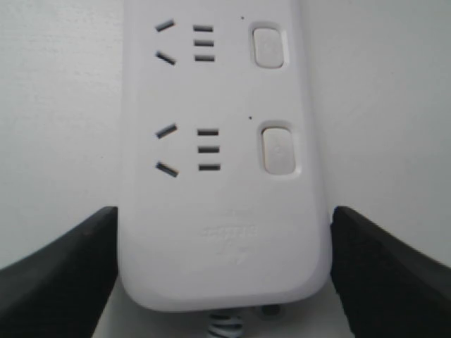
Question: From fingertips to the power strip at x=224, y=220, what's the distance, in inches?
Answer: The power strip at x=224, y=220 is 0.5 in away.

